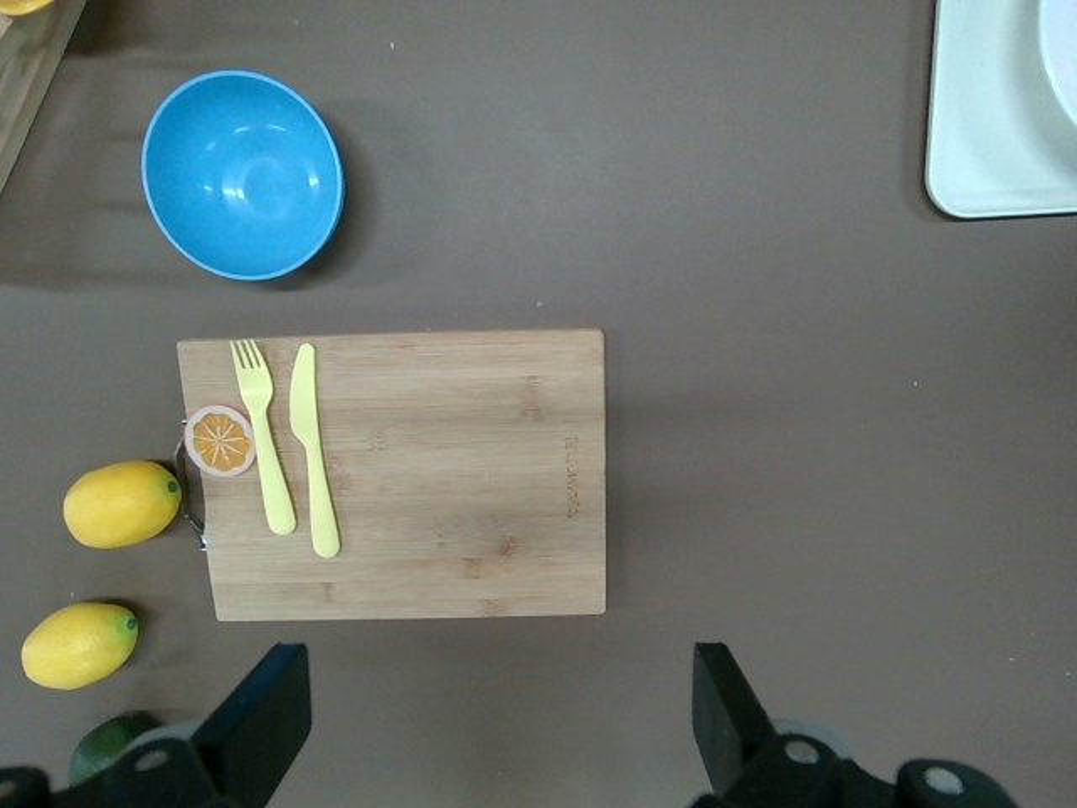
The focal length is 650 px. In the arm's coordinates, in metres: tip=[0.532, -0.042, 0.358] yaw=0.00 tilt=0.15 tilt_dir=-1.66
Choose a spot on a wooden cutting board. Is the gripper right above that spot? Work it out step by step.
Wooden cutting board: at (403, 470)
Spot straight below the gripper: (536, 384)
Offset right in the picture ≈ -0.107 m
Offset up in the picture ≈ -0.067 m
Picture right, in the arm's axes = (cos(yaw), sin(yaw)) = (cos(0.00), sin(0.00)) = (1.000, 0.000)
Picture up, in the arm's axes = (-sin(yaw), cos(yaw)) = (0.000, 1.000)
Move = offset right * picture right + offset up * picture up = -0.107 * (1.000, 0.000) + (-0.067) * (0.000, 1.000) = (-0.107, -0.067) m
Target = tip + move = (0.532, -0.042) + (-0.107, -0.067) = (0.425, -0.109) m
Distance to move = sqrt((-0.107)^2 + (-0.067)^2) = 0.126 m
Lined up (within 0.02 m)? 0.126 >= 0.02, so no
